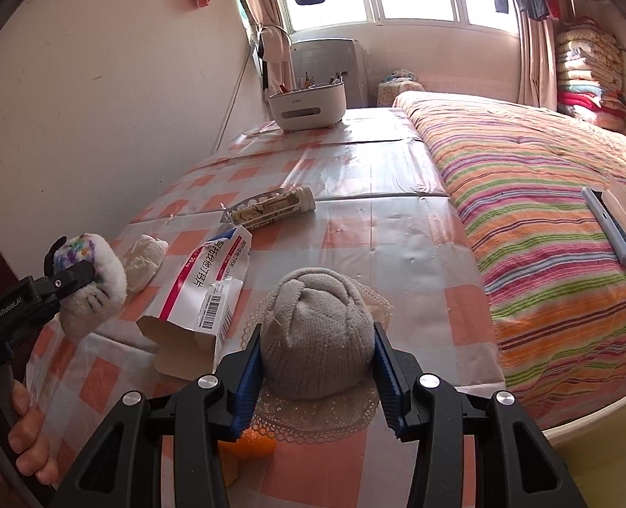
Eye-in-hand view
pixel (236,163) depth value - 568 millimetres.
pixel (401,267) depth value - 226 millimetres.
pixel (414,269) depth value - 221 millimetres.
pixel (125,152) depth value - 582 millimetres.
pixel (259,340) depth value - 100 millimetres.
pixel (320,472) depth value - 112 millimetres.
